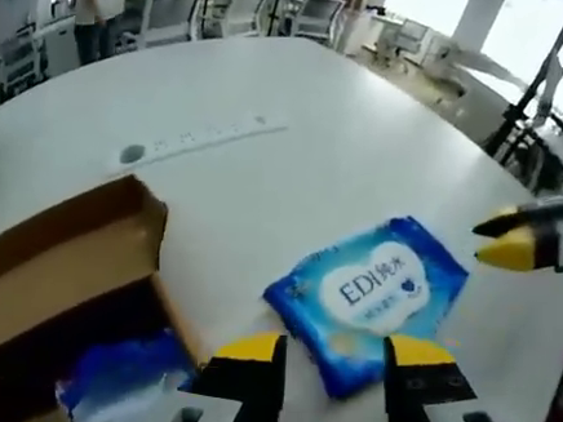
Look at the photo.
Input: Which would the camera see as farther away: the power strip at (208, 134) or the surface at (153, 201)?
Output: The power strip at (208, 134).
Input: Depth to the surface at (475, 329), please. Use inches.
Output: 8.9in.
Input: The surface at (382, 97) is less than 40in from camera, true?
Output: Yes.
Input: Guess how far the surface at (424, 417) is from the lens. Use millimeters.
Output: 46mm.
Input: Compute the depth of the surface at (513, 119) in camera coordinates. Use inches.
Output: 23.3in.
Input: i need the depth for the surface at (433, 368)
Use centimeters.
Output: 7.0cm.
